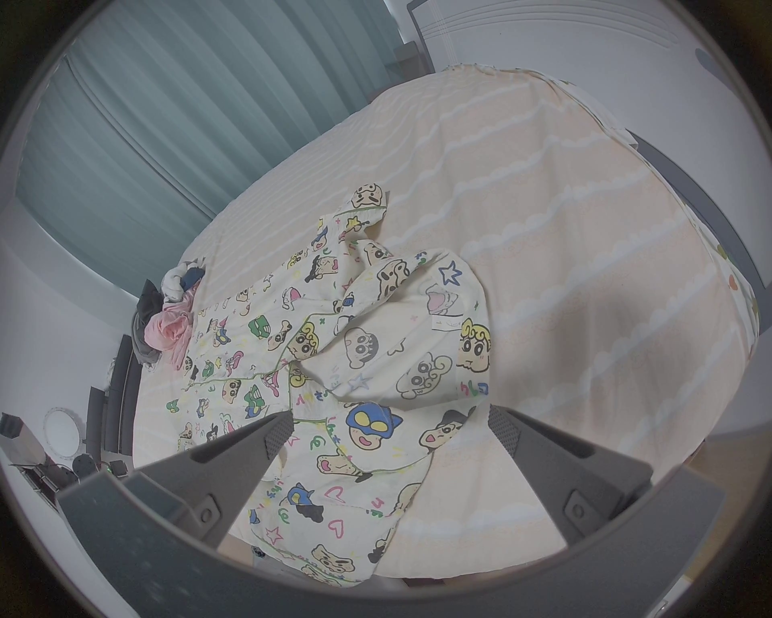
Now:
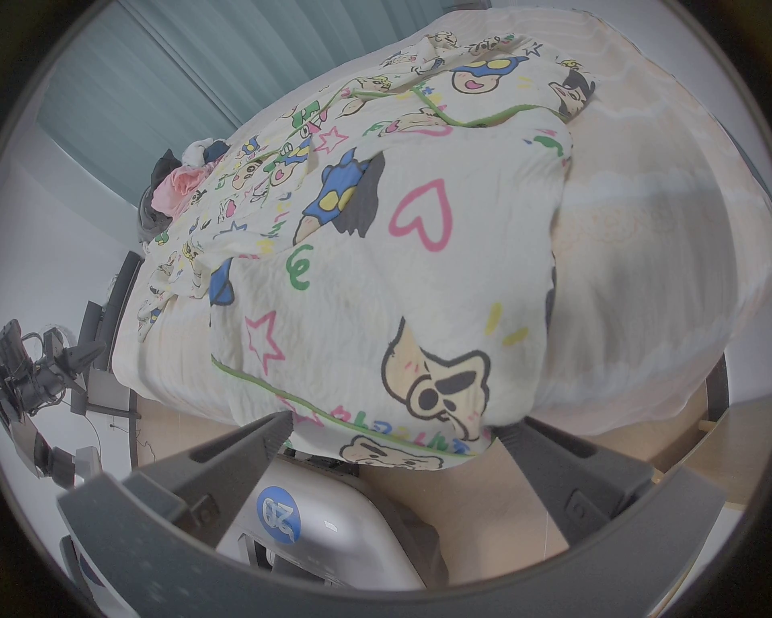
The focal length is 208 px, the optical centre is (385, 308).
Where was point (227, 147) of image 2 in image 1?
[201, 273]
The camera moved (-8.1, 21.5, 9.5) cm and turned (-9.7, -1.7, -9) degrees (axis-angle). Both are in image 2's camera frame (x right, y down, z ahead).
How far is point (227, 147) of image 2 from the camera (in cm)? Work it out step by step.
In image 1: (201, 273)
Lens distortion: too large to triangulate
Depth by eye ~ 49.7 cm
